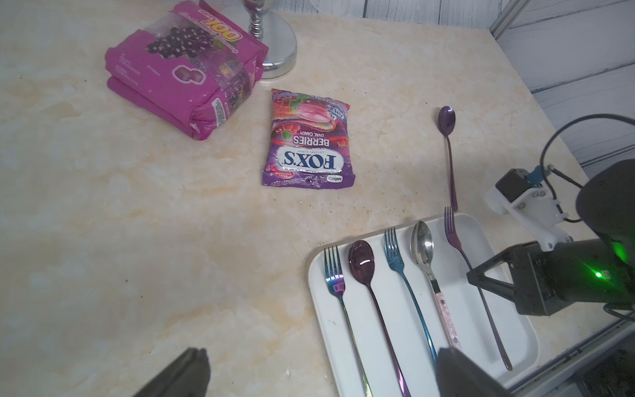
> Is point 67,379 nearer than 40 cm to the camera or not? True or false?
true
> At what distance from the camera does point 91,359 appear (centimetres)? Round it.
21 cm
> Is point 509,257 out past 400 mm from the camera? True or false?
false
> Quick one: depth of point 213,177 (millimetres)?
315 mm
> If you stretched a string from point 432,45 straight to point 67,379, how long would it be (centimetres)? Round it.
80 cm
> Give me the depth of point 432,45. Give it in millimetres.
601 mm
